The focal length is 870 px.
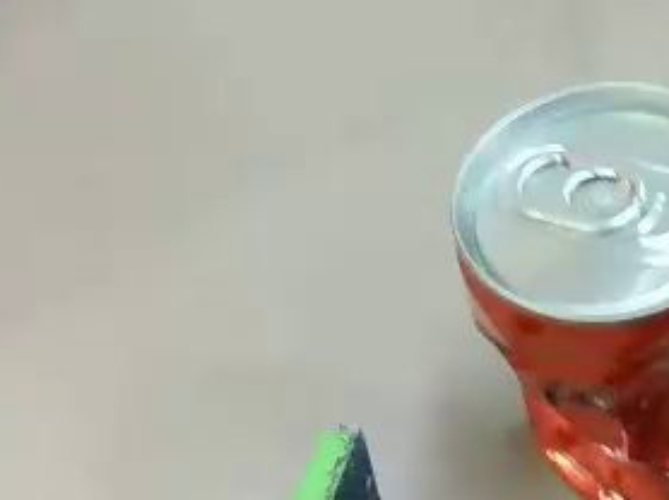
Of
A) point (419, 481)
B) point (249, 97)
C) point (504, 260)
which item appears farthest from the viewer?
point (249, 97)

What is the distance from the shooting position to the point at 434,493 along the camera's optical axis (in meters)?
0.237

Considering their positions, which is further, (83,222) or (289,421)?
(83,222)

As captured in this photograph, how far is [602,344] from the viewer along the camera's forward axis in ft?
0.439

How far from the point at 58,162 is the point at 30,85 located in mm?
43

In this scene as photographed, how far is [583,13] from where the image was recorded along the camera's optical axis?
1.025ft

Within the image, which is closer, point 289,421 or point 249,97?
point 289,421

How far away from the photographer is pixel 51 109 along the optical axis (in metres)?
0.320

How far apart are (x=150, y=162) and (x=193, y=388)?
86 mm

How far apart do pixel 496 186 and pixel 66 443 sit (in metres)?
0.172

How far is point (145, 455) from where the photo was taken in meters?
0.253

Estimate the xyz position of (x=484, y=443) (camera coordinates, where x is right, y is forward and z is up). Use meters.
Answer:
(0.042, 0.242, -0.056)

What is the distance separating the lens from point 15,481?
25.3 cm

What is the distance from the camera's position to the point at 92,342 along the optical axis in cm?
27.2

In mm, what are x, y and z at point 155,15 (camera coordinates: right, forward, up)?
(-73, 336, 92)

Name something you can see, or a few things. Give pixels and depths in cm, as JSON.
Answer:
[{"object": "red can", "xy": [617, 313], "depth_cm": 12.8}]

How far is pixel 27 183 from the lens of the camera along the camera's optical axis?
1.000 feet

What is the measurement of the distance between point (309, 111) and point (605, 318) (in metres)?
0.192
